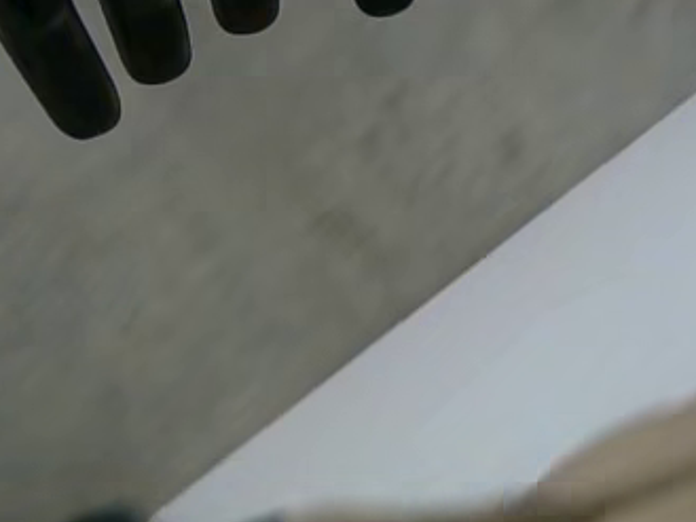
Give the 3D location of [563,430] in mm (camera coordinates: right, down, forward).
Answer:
(120, 94, 448)

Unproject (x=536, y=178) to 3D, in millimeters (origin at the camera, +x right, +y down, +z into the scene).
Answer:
(181, -78, 791)

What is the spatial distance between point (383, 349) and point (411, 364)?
0.223ft

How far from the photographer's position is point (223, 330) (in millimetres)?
702

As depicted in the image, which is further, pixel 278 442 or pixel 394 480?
pixel 278 442

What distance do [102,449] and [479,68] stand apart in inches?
18.30

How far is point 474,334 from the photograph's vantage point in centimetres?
62.8

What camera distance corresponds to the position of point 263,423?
0.717 metres

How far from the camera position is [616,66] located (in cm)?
81.3

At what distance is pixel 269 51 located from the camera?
69.9 cm

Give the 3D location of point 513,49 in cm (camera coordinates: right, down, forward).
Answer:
(15.3, -19.5, 77.4)

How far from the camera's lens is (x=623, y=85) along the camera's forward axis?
2.678ft

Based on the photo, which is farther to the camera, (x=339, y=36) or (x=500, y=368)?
(x=339, y=36)

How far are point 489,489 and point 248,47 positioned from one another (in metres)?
0.420

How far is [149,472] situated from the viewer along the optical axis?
0.690 m

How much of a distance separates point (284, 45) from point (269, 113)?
5.7cm

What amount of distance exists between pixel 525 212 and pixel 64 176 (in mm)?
408

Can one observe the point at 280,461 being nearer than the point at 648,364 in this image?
No

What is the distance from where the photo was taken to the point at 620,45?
0.813 meters

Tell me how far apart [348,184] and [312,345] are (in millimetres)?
143

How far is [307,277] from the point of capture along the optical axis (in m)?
0.723
